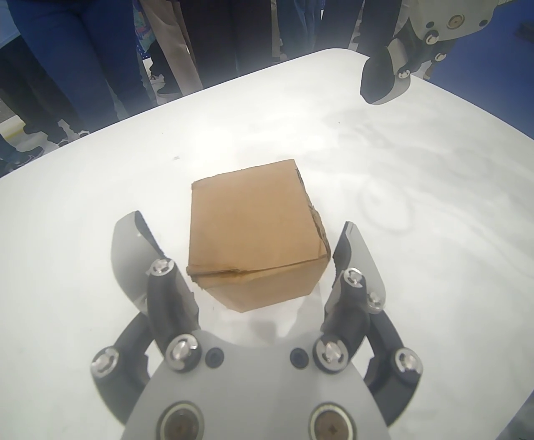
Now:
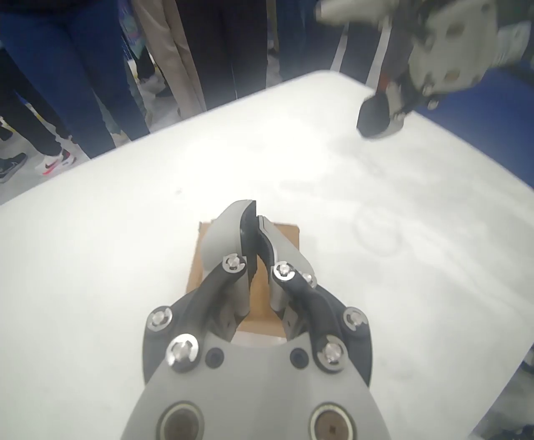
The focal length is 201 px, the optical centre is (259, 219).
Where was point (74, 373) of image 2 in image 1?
[49, 335]
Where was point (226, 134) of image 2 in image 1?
[229, 105]
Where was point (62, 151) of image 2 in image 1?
hidden
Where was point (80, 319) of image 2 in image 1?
[63, 279]
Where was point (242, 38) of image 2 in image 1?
[252, 27]
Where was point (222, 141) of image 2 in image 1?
[224, 111]
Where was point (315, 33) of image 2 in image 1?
[327, 23]
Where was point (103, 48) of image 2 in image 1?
[115, 38]
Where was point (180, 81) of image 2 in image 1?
[191, 75]
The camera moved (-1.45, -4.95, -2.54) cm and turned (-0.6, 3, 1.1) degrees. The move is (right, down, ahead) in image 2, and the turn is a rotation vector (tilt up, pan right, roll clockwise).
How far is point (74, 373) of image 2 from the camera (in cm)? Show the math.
Same point in image 1: (49, 335)
Lens distortion: too large to triangulate
Estimated depth ~ 19.3 cm
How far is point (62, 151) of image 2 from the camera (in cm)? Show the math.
Same point in image 1: hidden, so can't triangulate
Estimated depth ~ 146.3 cm
